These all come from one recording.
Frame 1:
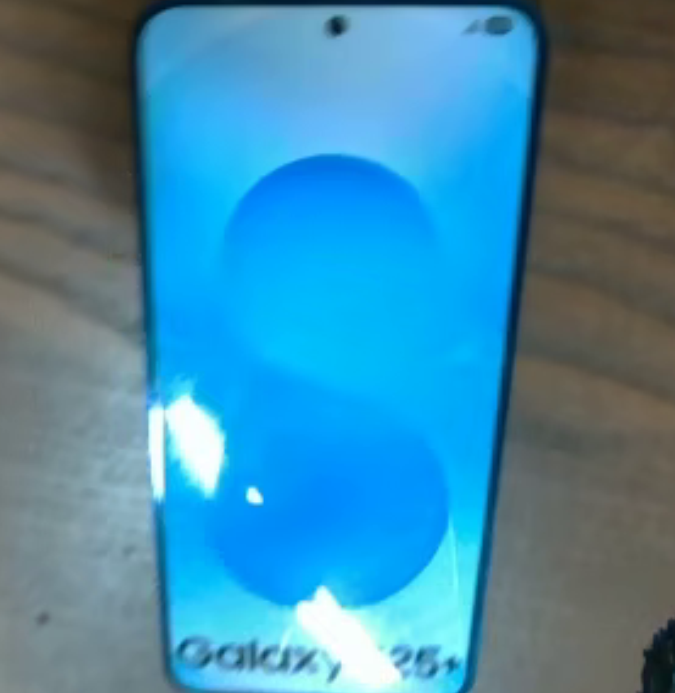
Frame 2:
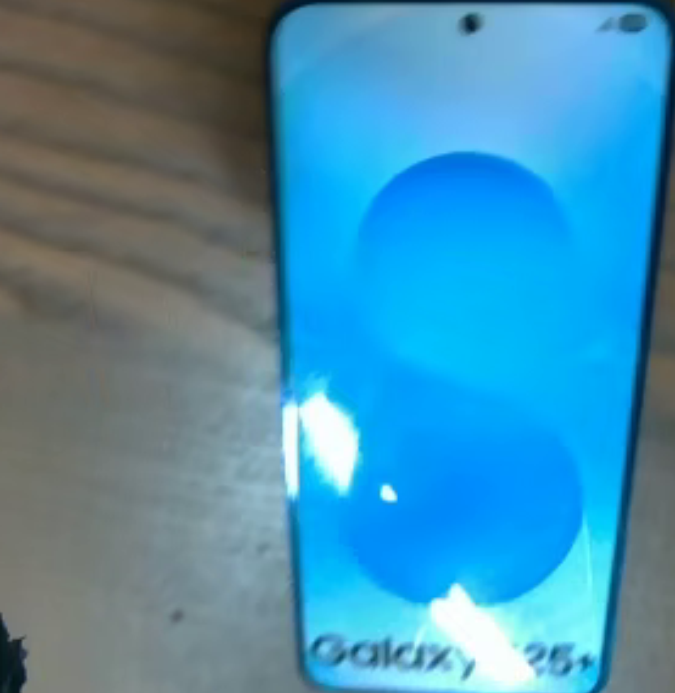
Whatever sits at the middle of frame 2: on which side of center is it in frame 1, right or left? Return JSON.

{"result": "left"}

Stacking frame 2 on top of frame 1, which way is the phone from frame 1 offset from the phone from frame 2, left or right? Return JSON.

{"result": "left"}

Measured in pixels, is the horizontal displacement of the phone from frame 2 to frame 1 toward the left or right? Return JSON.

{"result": "left"}

